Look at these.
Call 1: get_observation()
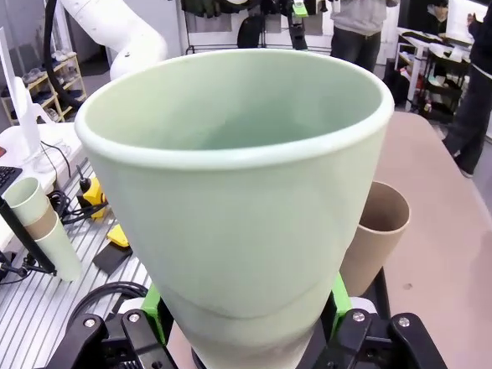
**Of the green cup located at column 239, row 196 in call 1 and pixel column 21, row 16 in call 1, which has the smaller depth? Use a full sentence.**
Between pixel column 21, row 16 in call 1 and the green cup located at column 239, row 196 in call 1, the nearer to the camera turns out to be the green cup located at column 239, row 196 in call 1.

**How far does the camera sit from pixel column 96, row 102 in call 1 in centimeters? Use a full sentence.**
The photo places pixel column 96, row 102 in call 1 at a depth of 7.8 cm.

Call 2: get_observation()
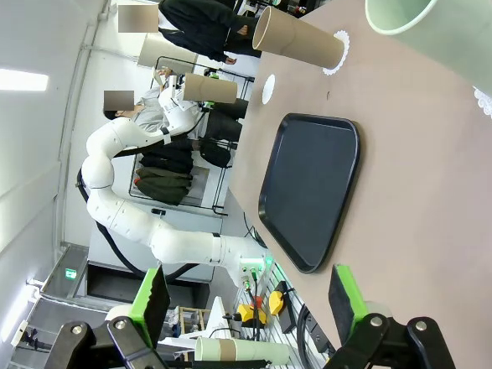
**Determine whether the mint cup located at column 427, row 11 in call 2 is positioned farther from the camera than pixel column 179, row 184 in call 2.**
No

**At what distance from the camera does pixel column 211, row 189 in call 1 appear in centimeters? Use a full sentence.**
The photo places pixel column 211, row 189 in call 1 at a depth of 5.3 cm.

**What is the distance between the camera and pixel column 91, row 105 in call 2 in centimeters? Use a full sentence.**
The photo places pixel column 91, row 105 in call 2 at a depth of 376.6 cm.

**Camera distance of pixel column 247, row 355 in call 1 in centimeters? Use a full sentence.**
Pixel column 247, row 355 in call 1 sits 10.3 cm from the camera.

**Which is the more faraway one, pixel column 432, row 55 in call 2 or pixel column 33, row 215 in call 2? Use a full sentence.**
Between pixel column 432, row 55 in call 2 and pixel column 33, row 215 in call 2, the more distant from the lens is pixel column 33, row 215 in call 2.

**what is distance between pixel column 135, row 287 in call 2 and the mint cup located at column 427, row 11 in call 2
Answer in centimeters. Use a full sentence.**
Measured point to point, pixel column 135, row 287 in call 2 and the mint cup located at column 427, row 11 in call 2 are 593.0 cm apart.

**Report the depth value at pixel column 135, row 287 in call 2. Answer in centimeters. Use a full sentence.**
Along the camera's viewing axis, pixel column 135, row 287 in call 2 is 526.1 cm out.

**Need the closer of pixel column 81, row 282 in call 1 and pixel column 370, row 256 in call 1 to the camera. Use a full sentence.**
Of pixel column 81, row 282 in call 1 and pixel column 370, row 256 in call 1, the shallower in depth is pixel column 370, row 256 in call 1.

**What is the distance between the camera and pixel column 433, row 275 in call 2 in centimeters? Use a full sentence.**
The z-distance from the camera to pixel column 433, row 275 in call 2 is 26.4 cm.

